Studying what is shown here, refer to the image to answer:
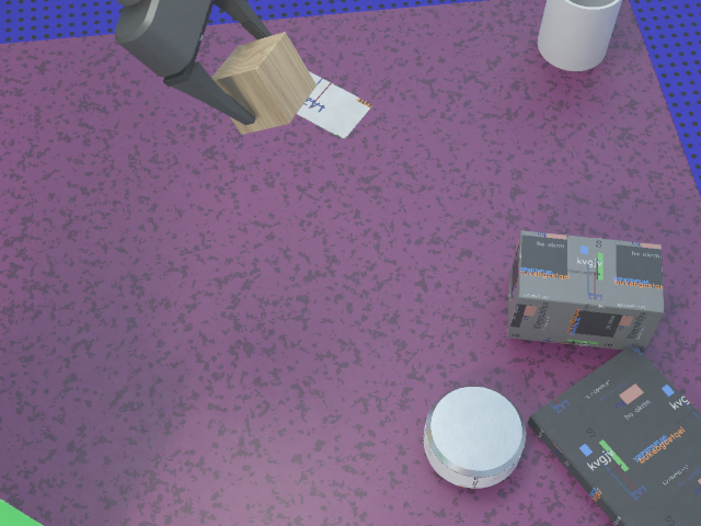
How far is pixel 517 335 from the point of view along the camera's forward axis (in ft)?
3.585

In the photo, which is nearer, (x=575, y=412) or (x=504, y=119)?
(x=575, y=412)

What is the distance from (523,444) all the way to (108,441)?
1.162 feet

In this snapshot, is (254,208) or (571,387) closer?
(571,387)

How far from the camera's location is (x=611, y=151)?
47.84 inches

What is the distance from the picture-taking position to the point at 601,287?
104.3 centimetres

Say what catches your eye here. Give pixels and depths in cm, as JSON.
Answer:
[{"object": "cube", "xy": [266, 81], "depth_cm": 83.0}, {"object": "box", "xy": [585, 290], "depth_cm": 104.1}, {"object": "card", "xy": [333, 107], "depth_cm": 123.4}, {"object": "book", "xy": [648, 450], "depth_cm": 102.6}]

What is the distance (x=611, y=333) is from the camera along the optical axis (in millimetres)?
1072

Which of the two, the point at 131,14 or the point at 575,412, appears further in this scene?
the point at 575,412

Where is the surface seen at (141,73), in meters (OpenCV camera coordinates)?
(-0.218, -0.197, 1.251)

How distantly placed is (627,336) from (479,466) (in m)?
0.191

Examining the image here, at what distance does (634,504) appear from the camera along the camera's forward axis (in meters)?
1.000

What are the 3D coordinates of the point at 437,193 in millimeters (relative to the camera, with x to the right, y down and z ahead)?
(86, -68, 1182)

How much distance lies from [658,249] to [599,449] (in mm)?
186

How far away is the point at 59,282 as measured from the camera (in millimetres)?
1116

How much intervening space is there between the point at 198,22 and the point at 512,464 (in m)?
0.453

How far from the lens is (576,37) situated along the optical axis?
1.228m

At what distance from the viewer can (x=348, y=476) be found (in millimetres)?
1023
